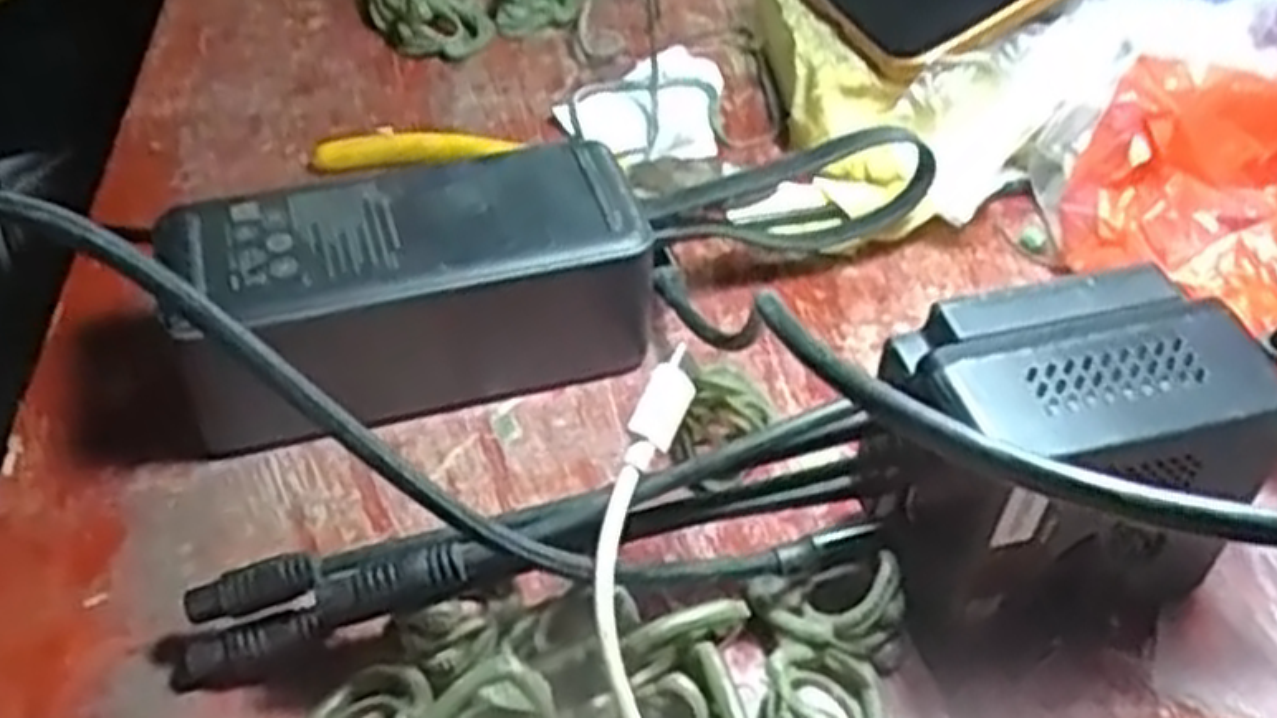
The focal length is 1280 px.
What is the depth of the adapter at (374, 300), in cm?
37.1
